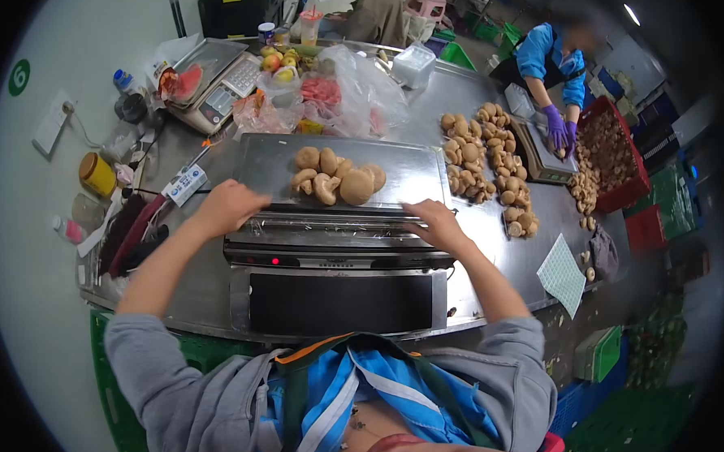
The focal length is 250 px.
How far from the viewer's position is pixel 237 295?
451 mm

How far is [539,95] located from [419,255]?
94.4cm

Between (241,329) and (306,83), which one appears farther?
(306,83)

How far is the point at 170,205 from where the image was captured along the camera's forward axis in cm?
58.6

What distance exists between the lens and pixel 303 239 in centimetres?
46.1

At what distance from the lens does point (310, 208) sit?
0.464 meters

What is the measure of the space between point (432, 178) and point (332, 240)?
0.896ft

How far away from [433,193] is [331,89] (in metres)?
0.519

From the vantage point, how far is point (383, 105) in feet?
2.296

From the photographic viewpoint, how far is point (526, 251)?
30.47 inches

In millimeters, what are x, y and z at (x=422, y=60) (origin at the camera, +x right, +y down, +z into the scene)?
(247, -668, 833)

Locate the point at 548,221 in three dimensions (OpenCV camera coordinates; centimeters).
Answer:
(81.0, -0.8, 86.5)

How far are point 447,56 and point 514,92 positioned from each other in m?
1.850

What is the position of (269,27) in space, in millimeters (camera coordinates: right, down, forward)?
(-374, -778, 702)

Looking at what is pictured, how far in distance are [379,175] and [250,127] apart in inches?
16.78

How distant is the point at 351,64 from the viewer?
71.2 cm

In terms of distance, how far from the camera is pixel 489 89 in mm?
1048

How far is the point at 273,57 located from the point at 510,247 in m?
1.071

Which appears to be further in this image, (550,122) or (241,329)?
(550,122)

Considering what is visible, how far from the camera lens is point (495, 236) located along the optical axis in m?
0.752
